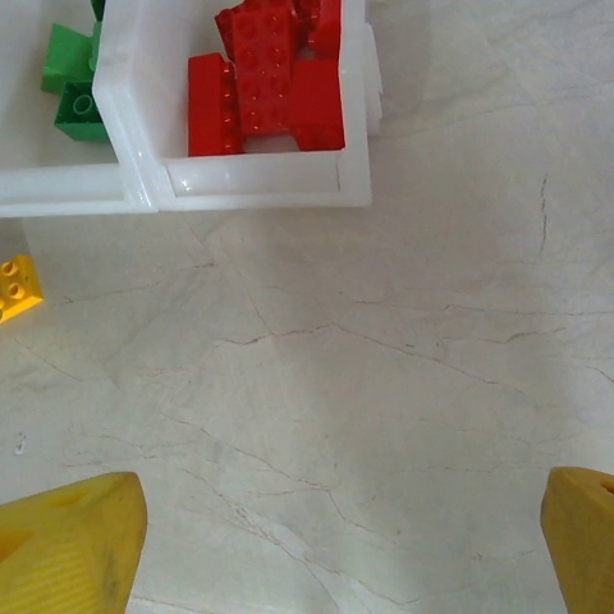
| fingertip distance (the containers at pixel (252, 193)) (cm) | 19.4 |
